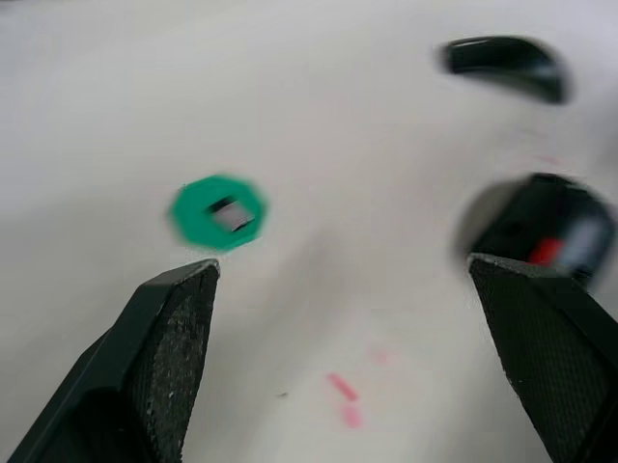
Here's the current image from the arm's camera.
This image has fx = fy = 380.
**the green disc how wide
Answer in inches.**
1.8

**What depth would a depth sensor at the camera report for the green disc, in inches?**
7.6

